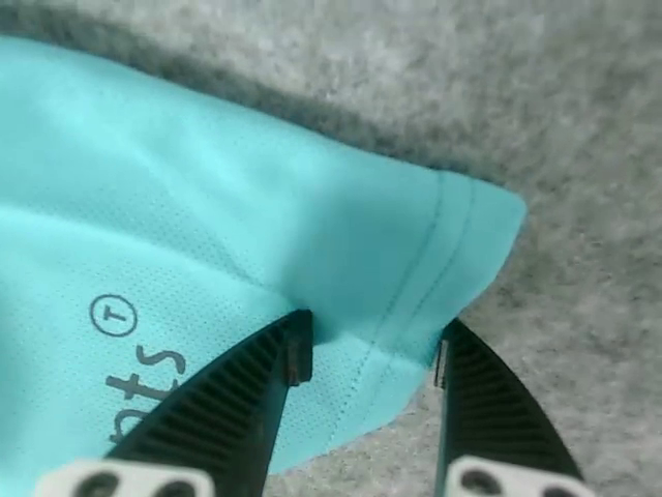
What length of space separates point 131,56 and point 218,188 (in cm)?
2.9

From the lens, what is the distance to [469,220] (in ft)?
0.323

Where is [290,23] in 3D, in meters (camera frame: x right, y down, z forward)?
(-0.009, -0.039, 0.082)

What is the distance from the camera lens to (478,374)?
100mm

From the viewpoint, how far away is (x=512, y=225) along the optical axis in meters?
0.101

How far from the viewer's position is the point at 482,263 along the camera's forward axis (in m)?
0.103

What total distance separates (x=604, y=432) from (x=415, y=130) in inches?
4.25

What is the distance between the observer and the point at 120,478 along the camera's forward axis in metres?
0.073

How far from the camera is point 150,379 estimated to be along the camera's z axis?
0.421ft

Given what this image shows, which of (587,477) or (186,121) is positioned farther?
(587,477)

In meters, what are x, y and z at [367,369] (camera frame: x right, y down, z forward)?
(0.007, 0.032, 0.123)

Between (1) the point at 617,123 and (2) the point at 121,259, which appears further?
(2) the point at 121,259

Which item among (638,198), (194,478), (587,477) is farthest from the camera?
(587,477)

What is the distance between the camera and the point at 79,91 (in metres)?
0.091

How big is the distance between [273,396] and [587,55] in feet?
0.297

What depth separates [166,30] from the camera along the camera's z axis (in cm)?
8.4

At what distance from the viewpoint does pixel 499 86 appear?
86 millimetres

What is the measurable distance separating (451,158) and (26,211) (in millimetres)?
93

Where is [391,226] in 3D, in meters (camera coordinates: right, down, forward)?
(0.011, -0.005, 0.100)

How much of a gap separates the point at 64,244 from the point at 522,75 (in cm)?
10.4

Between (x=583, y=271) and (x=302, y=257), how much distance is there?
6.4 cm

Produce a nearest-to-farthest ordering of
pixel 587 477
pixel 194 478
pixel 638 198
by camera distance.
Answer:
1. pixel 194 478
2. pixel 638 198
3. pixel 587 477

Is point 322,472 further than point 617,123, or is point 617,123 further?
point 322,472
